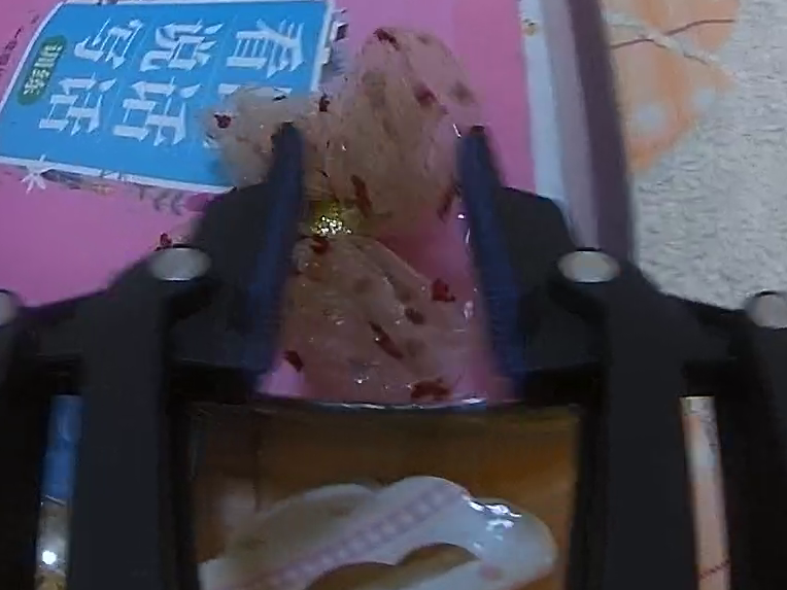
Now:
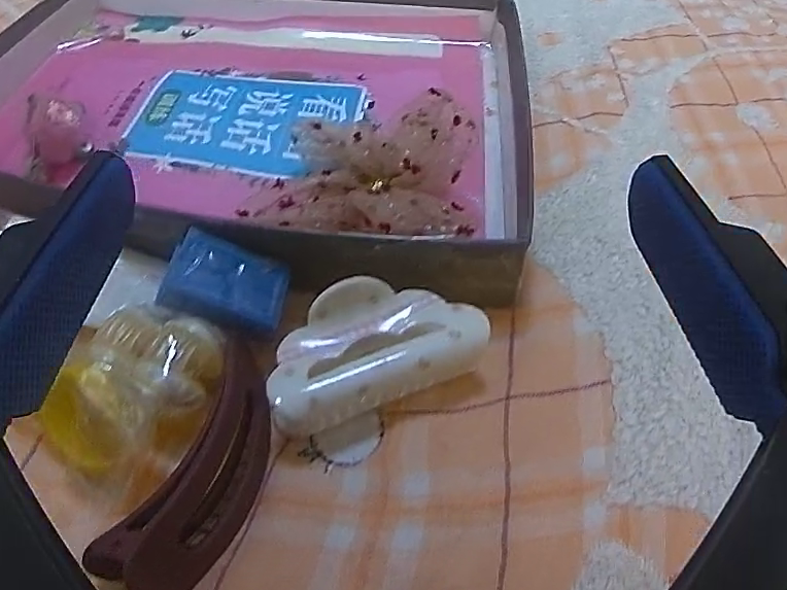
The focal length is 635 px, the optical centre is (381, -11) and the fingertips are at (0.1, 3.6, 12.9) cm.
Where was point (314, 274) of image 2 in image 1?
[245, 426]
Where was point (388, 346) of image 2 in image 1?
out of view
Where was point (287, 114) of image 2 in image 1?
[212, 64]
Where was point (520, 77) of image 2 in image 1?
out of view
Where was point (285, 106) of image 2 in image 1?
[210, 49]
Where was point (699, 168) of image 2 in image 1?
out of view
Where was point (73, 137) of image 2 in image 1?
out of view
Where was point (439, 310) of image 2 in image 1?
[460, 518]
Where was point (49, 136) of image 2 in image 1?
out of view
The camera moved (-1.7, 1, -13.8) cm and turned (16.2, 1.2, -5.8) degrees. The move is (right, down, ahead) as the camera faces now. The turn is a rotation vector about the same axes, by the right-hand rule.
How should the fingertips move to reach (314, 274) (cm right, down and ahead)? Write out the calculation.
In image 1: (245, 426)
Lens distortion: too large to triangulate
Depth by eye ≈ 21.9 cm
Right of the camera ≈ -2.5 cm
Down from the camera ≈ 10.6 cm
From the fingertips = (right, down, depth) - fingertips = (-2.5, 10.6, 21.9) - (0.1, 3.6, 12.9) = (-2.6, 7.0, 9.0) cm
Between the fingers? no
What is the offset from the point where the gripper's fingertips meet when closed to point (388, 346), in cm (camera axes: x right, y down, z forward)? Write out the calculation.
In image 1: out of view, so can't triangulate
Depth by eye ≈ 17.8 cm
Right of the camera ≈ 0.2 cm
Down from the camera ≈ 11.3 cm
From the fingertips = (right, down, depth) - fingertips = (0.2, 11.3, 17.8) - (0.1, 3.6, 12.9) = (0.1, 7.7, 4.9) cm
Between the fingers? no
